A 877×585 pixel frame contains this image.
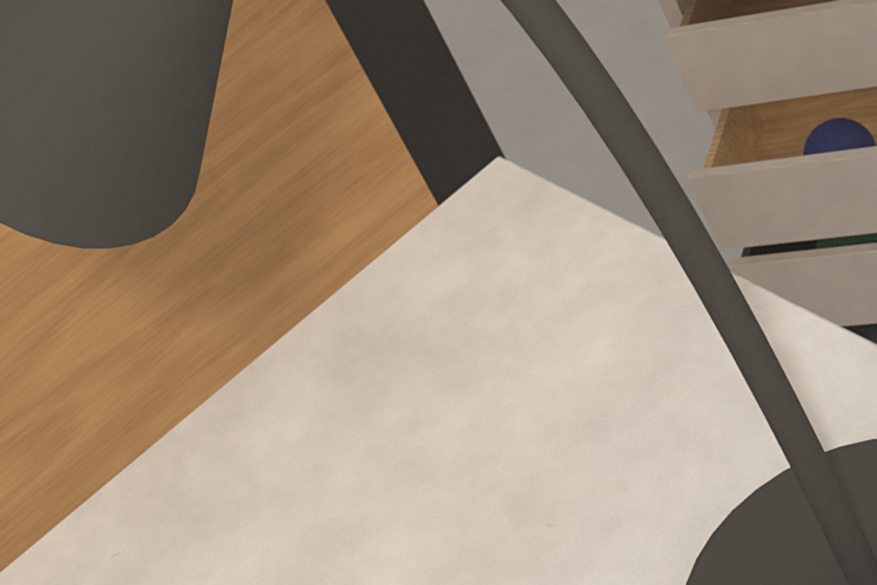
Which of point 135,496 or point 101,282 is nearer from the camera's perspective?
point 135,496

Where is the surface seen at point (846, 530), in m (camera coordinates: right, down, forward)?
(0.134, 0.078, 0.720)

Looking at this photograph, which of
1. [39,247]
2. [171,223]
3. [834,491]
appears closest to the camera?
[171,223]

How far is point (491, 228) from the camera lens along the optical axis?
1.01m

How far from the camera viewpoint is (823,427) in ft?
2.71

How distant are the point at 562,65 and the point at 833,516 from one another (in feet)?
0.65

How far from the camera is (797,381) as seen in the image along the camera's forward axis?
2.786ft

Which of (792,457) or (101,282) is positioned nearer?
(792,457)

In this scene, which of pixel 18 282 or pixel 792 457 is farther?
pixel 18 282

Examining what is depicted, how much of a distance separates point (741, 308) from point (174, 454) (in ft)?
1.27

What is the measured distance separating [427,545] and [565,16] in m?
0.32

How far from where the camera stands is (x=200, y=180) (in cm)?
112.9

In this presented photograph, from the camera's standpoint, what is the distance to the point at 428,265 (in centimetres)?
100.5

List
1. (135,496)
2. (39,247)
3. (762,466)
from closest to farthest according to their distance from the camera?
1. (762,466)
2. (135,496)
3. (39,247)

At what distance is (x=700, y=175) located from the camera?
77.78 inches

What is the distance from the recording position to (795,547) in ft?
2.50

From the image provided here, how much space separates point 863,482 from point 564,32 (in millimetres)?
247

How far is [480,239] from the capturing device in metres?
1.00

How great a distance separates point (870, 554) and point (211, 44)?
28.4 centimetres

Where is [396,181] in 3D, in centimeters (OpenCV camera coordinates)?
(-2.3, -6.1, 119.8)

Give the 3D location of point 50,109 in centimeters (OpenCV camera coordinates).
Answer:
(-10.7, -5.1, 60.8)

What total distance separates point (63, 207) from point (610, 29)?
80.44 inches

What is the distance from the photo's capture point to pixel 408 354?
963 mm
